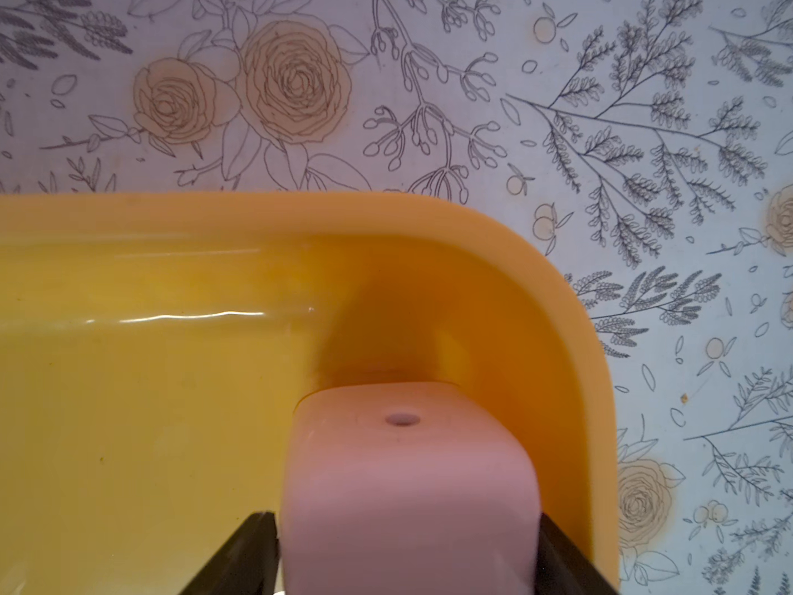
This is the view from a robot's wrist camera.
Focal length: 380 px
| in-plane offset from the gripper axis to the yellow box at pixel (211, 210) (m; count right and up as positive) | -0.03, 0.07 |
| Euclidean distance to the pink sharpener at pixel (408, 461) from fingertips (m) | 0.03 |
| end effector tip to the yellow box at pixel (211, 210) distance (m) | 0.08 |
